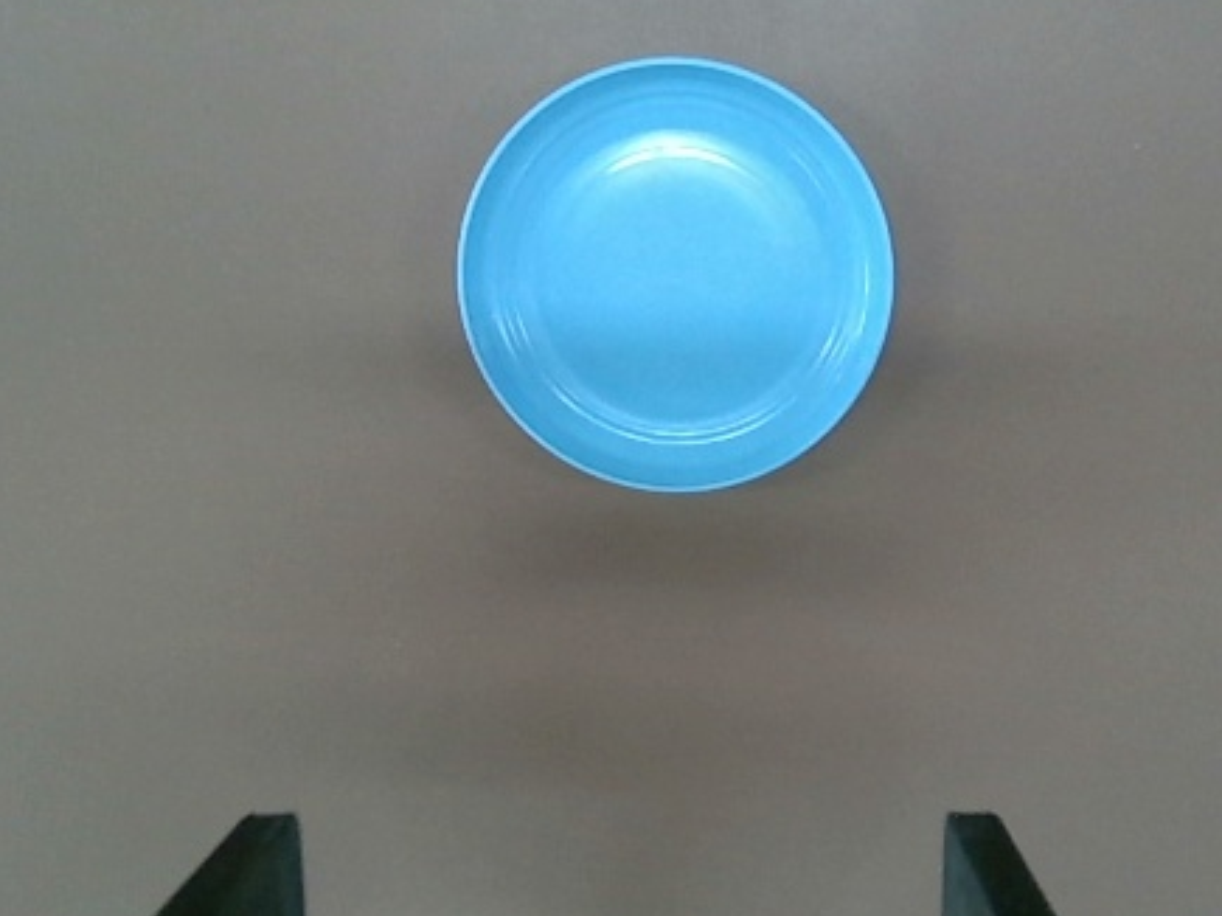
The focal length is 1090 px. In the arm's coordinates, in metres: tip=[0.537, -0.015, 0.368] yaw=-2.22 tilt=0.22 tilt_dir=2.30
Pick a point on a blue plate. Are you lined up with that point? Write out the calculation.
Blue plate: pixel (675, 243)
Where the gripper would land: (704, 327)
Offset right in the image ≈ -0.013 m
Offset up in the image ≈ 0.040 m
Image right, in the arm's axes = (cos(yaw), sin(yaw)) = (cos(-2.22), sin(-2.22)) = (-0.605, -0.797)
Image up, in the arm's axes = (-sin(yaw), cos(yaw)) = (0.797, -0.605)
Move = offset right * image right + offset up * image up = -0.013 * (-0.605, -0.797) + 0.040 * (0.797, -0.605) = (0.040, -0.014) m
Target = tip + move = (0.537, -0.015) + (0.040, -0.014) = (0.577, -0.029) m
Length of the move = sqrt(0.040^2 + (-0.014)^2) = 0.042 m
Lined up (within 0.02 m)? 0.042 >= 0.02, so no
